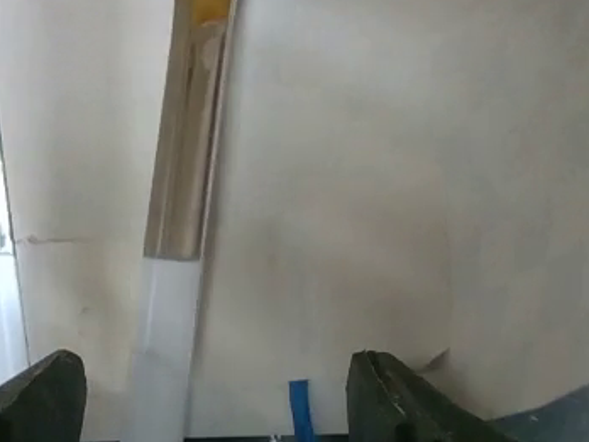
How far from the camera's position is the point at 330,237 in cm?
17.8

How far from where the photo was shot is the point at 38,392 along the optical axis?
0.11 m

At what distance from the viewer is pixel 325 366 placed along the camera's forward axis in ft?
0.58

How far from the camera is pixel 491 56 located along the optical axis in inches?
7.34

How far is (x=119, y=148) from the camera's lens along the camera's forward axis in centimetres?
18.8

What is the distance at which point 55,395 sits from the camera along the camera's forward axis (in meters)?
0.12
